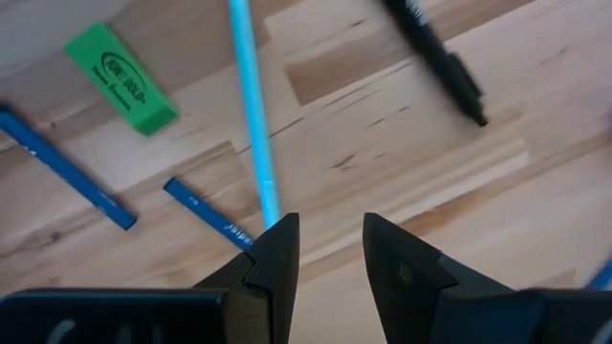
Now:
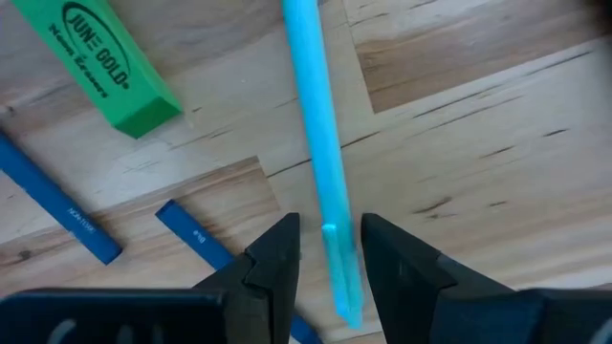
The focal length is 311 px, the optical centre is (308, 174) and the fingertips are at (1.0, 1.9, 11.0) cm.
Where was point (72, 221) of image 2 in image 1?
[100, 199]
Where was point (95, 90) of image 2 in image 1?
[122, 105]
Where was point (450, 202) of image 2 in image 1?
[354, 157]
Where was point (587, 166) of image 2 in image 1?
[427, 126]
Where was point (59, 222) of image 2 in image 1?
[92, 201]
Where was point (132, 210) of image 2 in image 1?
[145, 187]
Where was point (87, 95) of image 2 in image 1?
[116, 108]
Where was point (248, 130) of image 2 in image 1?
[222, 124]
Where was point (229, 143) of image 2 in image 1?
[210, 134]
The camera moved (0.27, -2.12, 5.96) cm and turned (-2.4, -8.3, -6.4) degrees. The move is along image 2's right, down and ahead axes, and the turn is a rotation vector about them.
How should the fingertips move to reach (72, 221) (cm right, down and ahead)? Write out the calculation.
Same point in image 1: (100, 199)
Lens distortion: small
With the camera's turn undone = (100, 199) rotated by (2.4, 8.3, 6.4) degrees = (159, 165)
Shift in x = 159 - 72 = 87 px
Pixels from centre = 159 - 308 = -149 px
Depth = (focal length · move right - pixels from centre · move ahead) / shift = (311 · 0.27 - (-149) · 5.96) / 87 = (83.97 - (-888.04)) / 87 = 972.01 / 87 = 11.2 cm
Right of the camera = (x - centre x) · depth / focal length = (72 - 308) · 11.2 / 311 = -8.5 cm
Down from the camera = (y - centre y) · depth / focal length = (221 - 174) · 11.2 / 311 = 1.7 cm
Offset = (right, down, depth) - fingertips = (-8.5, 1.7, 11.2) - (1.0, 1.9, 11.0) = (-9.5, -0.2, 0.2) cm
Would closing now pinch that exact spot? no
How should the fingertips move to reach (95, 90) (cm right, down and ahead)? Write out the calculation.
Same point in image 1: (122, 105)
Lens distortion: small
With the camera's turn undone = (122, 105) rotated by (2.4, 8.3, 6.4) degrees = (186, 80)
Shift in x = 186 - 95 = 91 px
Pixels from centre = 186 - 308 = -122 px
Depth = (focal length · move right - pixels from centre · move ahead) / shift = (311 · 0.27 - (-122) · 5.96) / 91 = (83.97 - (-727.12)) / 91 = 811.09 / 91 = 8.9 cm
Right of the camera = (x - centre x) · depth / focal length = (95 - 308) · 8.9 / 311 = -6.1 cm
Down from the camera = (y - centre y) · depth / focal length = (90 - 174) · 8.9 / 311 = -2.4 cm
Offset = (right, down, depth) - fingertips = (-6.1, -2.4, 8.9) - (1.0, 1.9, 11.0) = (-7.1, -4.3, -2.1) cm
Would closing now pinch that exact spot? no
